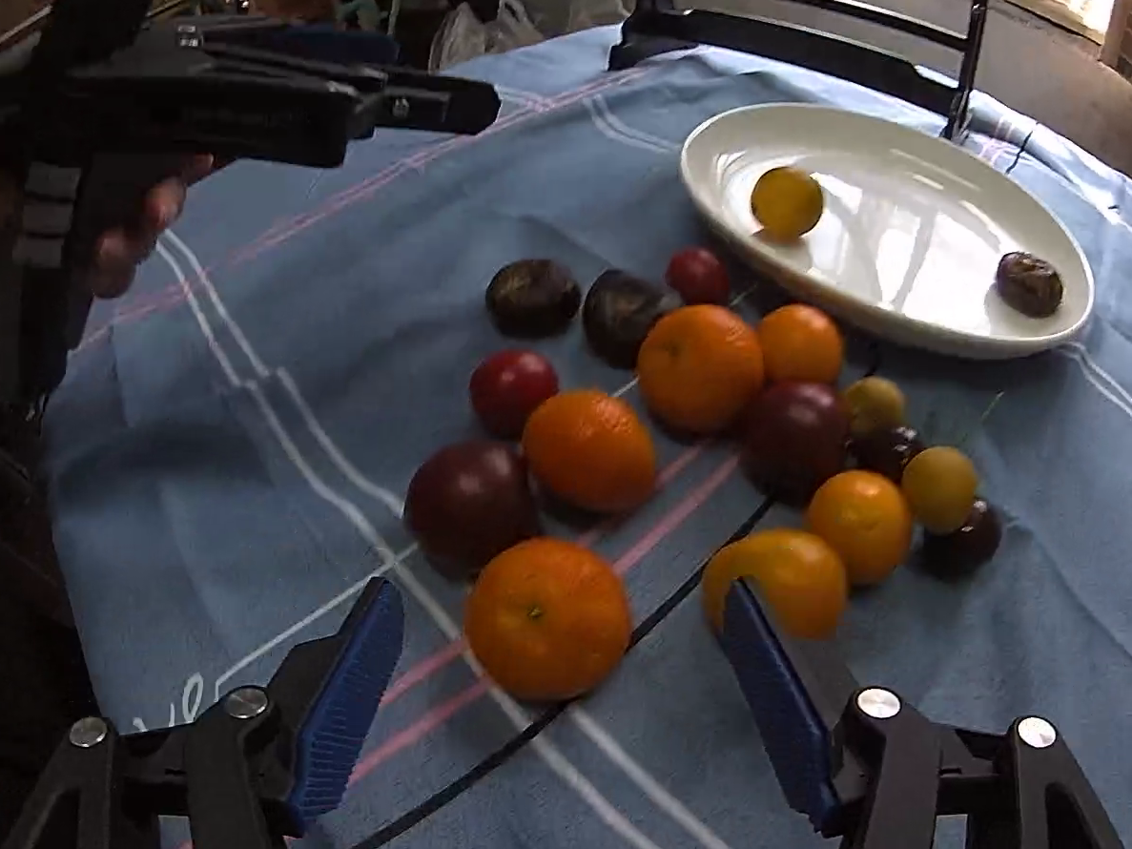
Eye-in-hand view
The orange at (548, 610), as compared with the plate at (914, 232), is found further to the left in the image.
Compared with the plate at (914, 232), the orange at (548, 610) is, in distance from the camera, closer.
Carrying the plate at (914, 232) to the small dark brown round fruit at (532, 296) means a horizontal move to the left in the frame.
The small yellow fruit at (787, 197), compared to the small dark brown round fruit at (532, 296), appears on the right side in the image.
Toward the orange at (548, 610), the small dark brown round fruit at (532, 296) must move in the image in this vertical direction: down.
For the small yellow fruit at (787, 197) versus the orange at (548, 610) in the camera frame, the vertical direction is up.
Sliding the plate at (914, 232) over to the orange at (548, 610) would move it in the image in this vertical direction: down.
